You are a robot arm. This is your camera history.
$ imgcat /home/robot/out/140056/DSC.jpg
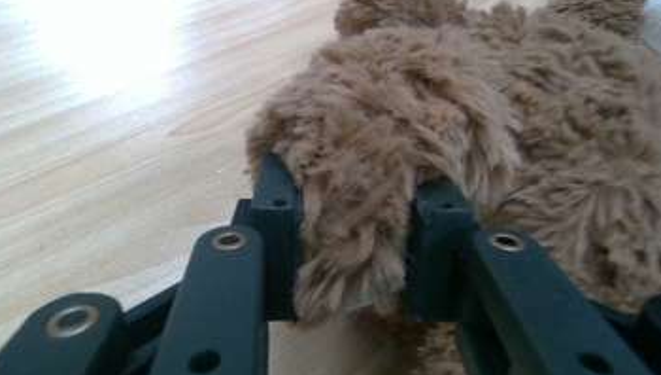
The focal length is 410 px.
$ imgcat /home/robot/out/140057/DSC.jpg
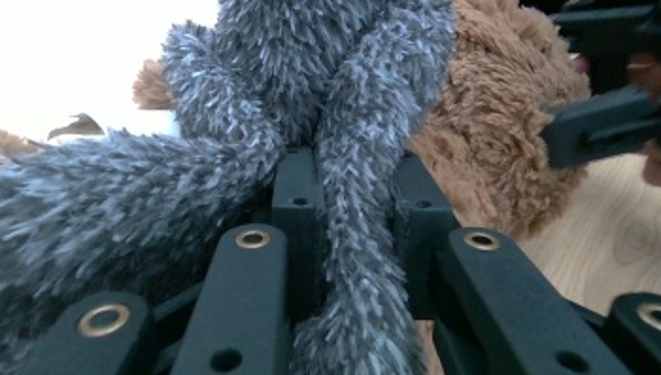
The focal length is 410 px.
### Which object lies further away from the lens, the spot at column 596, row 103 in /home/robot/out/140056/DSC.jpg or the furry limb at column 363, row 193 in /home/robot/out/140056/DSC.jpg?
It would be the spot at column 596, row 103 in /home/robot/out/140056/DSC.jpg.

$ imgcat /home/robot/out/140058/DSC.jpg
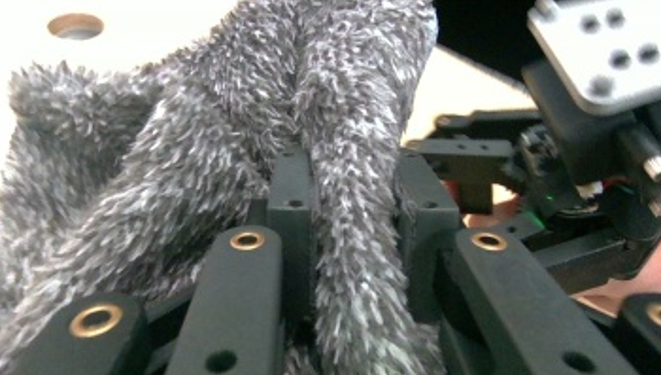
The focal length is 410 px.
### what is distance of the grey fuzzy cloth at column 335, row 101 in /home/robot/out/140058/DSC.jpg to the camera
It's 0.102 m away.

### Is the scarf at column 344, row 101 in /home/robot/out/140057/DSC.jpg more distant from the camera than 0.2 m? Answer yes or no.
No.

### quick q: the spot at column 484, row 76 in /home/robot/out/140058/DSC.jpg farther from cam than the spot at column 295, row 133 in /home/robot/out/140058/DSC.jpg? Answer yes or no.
Yes.

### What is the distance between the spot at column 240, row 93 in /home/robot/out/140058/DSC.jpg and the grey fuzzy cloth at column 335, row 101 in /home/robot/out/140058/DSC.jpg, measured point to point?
About 0.030 m.

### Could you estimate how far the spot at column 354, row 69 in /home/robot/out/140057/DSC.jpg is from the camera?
I'd estimate 0.102 m.

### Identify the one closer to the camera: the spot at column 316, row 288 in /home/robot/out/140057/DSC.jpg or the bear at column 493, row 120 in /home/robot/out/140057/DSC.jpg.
The spot at column 316, row 288 in /home/robot/out/140057/DSC.jpg, I think.

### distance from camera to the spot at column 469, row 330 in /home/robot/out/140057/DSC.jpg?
It's about 0.071 m away.

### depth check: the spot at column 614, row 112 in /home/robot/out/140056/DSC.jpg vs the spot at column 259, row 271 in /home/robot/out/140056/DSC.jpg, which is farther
The spot at column 614, row 112 in /home/robot/out/140056/DSC.jpg sits farther back.

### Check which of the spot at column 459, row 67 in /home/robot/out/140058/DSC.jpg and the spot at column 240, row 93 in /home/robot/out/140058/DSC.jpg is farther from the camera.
the spot at column 459, row 67 in /home/robot/out/140058/DSC.jpg

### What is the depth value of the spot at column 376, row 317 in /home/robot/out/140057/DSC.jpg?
Estimated at 0.076 m.

